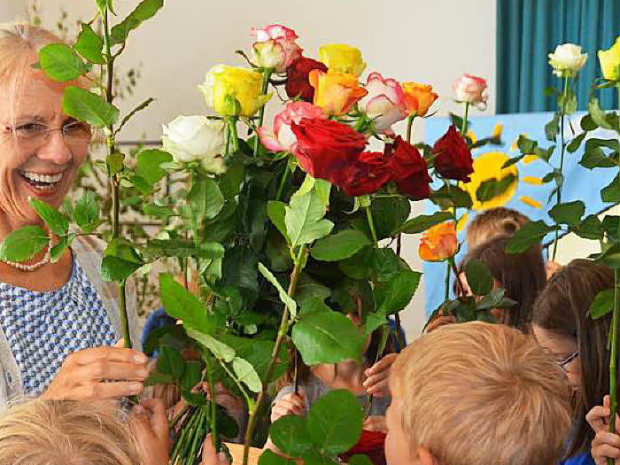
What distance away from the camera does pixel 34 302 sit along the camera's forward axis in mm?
1395

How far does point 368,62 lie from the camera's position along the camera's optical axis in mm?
4853

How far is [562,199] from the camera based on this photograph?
319 centimetres

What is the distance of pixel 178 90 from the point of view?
5.44 metres

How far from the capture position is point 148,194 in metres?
1.07

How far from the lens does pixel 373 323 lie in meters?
1.07

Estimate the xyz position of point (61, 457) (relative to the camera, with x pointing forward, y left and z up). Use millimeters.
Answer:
(981, 252, -228)

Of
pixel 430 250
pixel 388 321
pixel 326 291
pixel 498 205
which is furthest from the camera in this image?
pixel 498 205

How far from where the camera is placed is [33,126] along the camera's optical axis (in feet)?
4.36

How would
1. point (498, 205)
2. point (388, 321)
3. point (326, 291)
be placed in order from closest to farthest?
point (326, 291)
point (388, 321)
point (498, 205)

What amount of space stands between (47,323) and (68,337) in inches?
1.5

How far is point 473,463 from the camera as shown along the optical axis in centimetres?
118

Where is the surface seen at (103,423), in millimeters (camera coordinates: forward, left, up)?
(1059, 226, -209)

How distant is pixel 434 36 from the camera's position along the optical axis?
4.79 m

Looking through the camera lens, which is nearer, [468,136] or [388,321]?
[388,321]

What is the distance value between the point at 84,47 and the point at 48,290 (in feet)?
1.68

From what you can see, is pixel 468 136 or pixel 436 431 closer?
pixel 436 431

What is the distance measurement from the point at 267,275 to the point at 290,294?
35 millimetres

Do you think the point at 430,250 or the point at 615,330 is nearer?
the point at 615,330

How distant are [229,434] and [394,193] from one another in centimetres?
35

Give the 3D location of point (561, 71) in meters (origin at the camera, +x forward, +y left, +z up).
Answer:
(1.83, -0.47, 0.30)

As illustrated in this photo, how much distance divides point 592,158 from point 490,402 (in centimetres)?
40

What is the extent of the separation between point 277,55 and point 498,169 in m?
1.83
